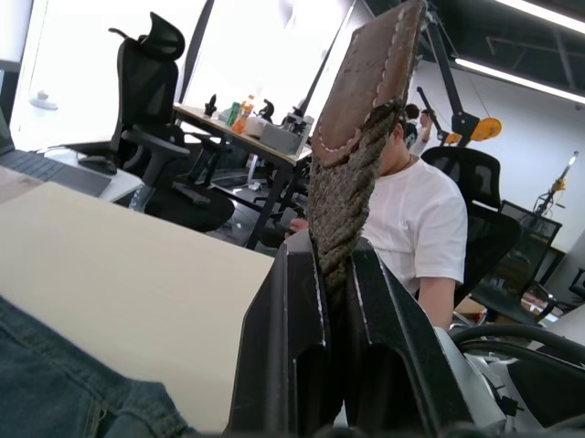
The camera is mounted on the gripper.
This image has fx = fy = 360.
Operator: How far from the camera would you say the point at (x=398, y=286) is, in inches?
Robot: ~2.7 in
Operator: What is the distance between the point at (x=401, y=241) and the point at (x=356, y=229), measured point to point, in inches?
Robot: ~37.7 in
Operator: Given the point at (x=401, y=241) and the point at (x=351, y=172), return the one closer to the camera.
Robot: the point at (x=351, y=172)
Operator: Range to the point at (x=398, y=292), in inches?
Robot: ~2.6 in
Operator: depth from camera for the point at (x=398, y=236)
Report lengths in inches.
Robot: ~38.6 in
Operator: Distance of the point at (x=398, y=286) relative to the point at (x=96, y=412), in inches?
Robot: ~10.3 in
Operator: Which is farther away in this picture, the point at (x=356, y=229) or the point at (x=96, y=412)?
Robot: the point at (x=96, y=412)
